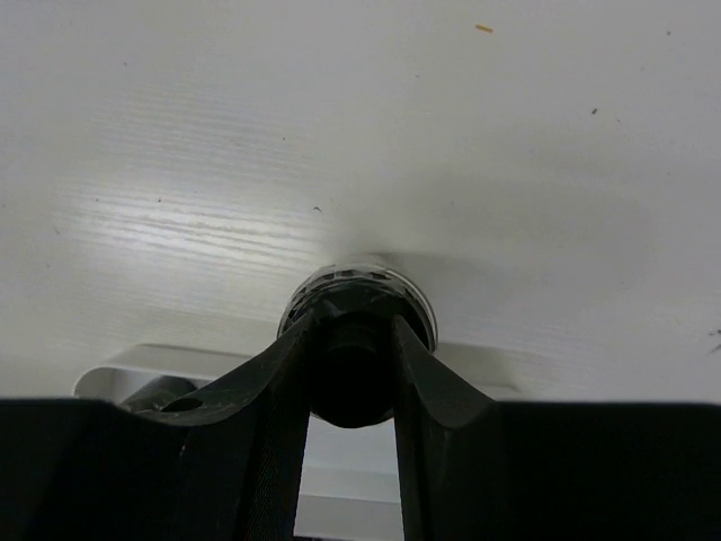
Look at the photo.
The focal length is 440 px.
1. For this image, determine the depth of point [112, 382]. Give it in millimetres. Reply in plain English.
265 mm.
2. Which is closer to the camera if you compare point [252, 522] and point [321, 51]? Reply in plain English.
Pretty sure it's point [252, 522].
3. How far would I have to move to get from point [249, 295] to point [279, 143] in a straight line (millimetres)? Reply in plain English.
Looks like 95 mm.
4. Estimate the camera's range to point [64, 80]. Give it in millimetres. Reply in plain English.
The depth is 259 mm.
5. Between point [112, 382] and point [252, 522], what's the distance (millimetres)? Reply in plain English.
I'd say 235 mm.
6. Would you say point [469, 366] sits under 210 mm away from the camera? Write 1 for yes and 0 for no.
0
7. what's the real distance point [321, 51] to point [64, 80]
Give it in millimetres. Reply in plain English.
Just about 153 mm.
